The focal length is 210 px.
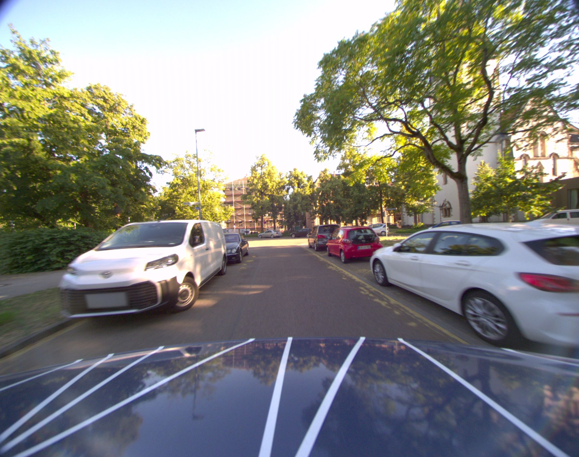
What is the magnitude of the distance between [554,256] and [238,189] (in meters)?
66.9

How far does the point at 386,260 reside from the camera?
4.93 metres

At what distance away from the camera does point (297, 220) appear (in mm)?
39347

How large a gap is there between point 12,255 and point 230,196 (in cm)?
5683

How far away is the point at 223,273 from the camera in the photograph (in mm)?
7528

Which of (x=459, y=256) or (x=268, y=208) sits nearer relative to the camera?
(x=459, y=256)

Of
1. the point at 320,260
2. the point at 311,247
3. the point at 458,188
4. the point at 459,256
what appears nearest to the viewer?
the point at 459,256

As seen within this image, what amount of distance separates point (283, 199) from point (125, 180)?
111 ft

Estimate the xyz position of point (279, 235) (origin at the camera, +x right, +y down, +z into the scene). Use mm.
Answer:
(-1708, 1141, 36162)

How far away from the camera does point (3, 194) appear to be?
11.0 metres

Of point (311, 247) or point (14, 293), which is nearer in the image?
point (14, 293)

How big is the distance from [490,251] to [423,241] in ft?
4.14

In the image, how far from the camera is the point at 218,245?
22.8 ft

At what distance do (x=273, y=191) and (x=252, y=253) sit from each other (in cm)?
3227

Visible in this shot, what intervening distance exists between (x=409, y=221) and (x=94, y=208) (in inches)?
1774

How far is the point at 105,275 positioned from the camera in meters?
3.38

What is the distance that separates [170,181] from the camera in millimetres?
32311

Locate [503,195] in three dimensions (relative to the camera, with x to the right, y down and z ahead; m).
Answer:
(15.17, -2.33, 15.21)

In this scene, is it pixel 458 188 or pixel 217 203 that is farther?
pixel 217 203

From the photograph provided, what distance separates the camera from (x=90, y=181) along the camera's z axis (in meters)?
10.6

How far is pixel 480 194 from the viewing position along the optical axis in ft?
53.9

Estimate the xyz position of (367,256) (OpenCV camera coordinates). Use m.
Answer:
(2.98, 1.08, 8.23)

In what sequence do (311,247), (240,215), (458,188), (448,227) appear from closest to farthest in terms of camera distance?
(458,188) → (311,247) → (448,227) → (240,215)
